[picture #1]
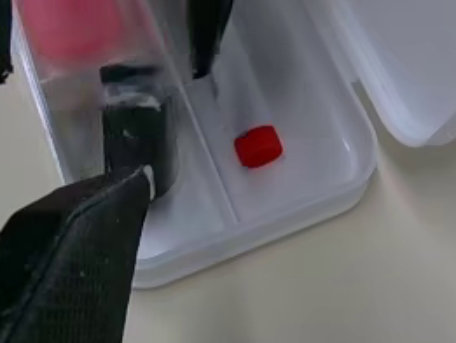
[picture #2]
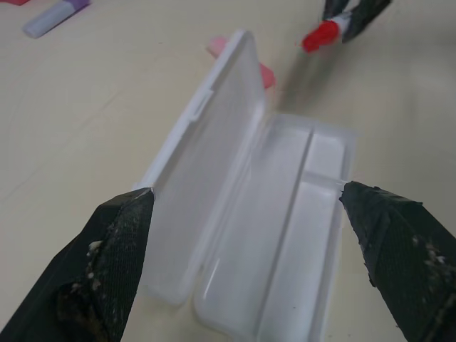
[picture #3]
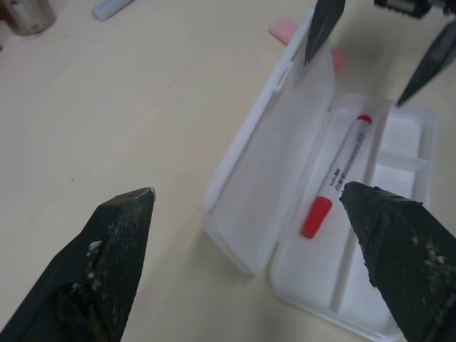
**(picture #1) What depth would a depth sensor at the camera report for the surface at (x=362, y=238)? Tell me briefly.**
Somewhere near 20.0 cm.

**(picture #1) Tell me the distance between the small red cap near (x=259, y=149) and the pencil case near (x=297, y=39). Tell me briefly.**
About 4.3 cm apart.

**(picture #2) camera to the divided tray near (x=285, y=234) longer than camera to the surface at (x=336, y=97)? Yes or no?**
no

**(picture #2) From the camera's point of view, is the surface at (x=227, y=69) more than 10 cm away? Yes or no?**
yes

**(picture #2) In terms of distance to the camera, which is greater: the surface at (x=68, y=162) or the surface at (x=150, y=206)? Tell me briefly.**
The surface at (x=68, y=162) is further.

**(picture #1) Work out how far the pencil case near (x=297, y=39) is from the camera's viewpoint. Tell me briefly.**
About 22.2 cm from the camera.

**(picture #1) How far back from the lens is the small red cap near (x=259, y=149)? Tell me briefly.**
Roughly 20.4 cm from the viewpoint.

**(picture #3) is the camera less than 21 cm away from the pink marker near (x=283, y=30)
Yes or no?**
no

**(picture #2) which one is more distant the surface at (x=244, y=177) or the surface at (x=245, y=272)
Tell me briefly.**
Farther: the surface at (x=244, y=177)

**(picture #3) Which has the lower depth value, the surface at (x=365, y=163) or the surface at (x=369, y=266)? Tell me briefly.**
It's the surface at (x=369, y=266).

